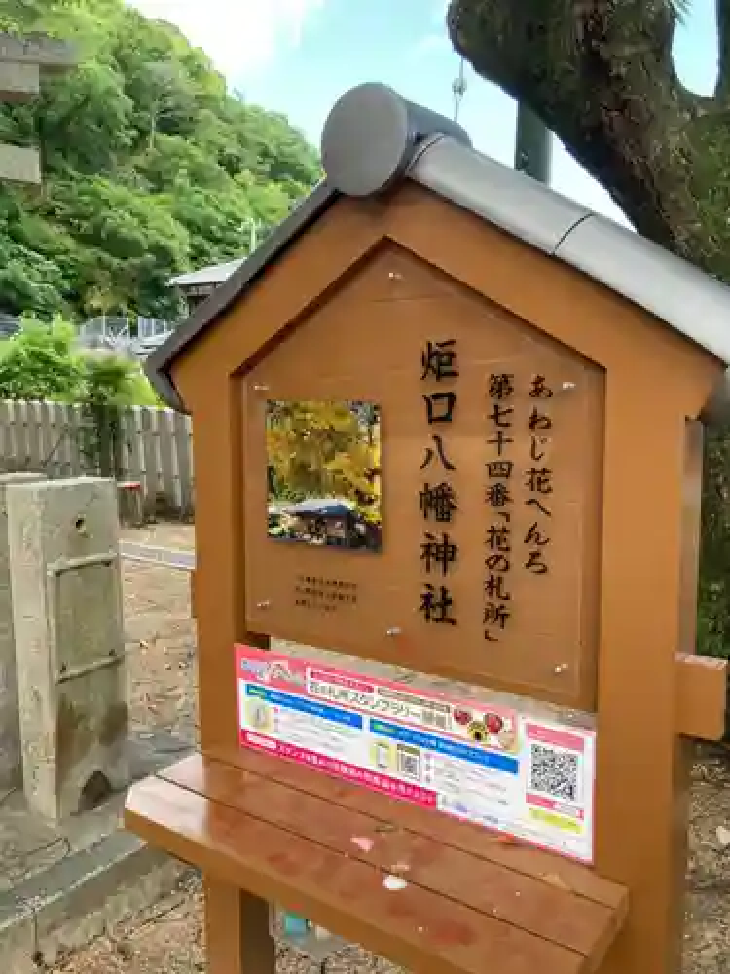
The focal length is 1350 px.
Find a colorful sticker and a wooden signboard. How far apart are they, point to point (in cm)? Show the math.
Colorful sticker: pixel (423, 749), depth ≈ 191.2 cm
Wooden signboard: pixel (429, 489), depth ≈ 187.4 cm
Gap across the image ≈ 36.6 cm
Depth gap = 191.2 - 187.4 = 3.8 cm
Straight-line distance = √(gap across the image² + depth gap²) = √(36.6² + 3.8²) = 36.8 cm
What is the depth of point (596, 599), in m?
1.767
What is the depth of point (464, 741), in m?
1.874
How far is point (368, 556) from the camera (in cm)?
194.1
